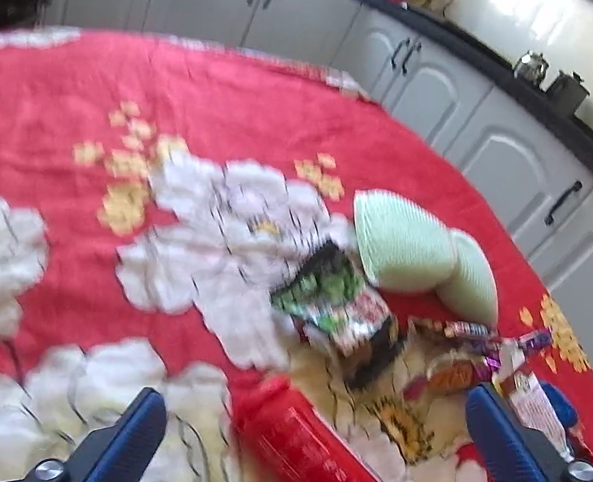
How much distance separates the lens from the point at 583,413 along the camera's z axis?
9.24 inches

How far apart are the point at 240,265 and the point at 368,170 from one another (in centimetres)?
20.3

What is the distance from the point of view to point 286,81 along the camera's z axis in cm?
47.6

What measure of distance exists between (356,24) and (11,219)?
1.57 meters

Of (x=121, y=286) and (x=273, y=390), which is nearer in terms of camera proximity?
(x=273, y=390)

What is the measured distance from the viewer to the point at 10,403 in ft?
0.35

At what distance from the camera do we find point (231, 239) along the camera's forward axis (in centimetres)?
22.1

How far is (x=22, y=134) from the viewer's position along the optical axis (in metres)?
0.22

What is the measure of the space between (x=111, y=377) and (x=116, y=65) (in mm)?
341

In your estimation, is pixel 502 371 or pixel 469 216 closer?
pixel 502 371

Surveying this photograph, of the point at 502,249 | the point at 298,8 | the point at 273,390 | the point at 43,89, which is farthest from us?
the point at 298,8

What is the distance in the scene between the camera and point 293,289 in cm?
19.6

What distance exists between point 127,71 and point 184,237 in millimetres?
249

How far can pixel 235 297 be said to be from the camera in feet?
0.63

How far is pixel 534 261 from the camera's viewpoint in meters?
0.72

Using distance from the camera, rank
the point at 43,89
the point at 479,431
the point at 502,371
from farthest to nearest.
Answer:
the point at 43,89
the point at 502,371
the point at 479,431

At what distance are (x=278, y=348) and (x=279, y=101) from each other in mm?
314

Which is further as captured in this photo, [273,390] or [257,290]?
[257,290]

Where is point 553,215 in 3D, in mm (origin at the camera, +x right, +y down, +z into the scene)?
(559, -75, 684)

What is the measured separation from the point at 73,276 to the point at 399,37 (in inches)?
52.57

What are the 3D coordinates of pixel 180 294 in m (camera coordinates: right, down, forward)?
(-0.057, 0.025, 0.176)

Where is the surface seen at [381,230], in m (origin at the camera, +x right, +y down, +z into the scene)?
(0.055, -0.007, 0.239)

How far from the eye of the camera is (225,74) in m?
0.42
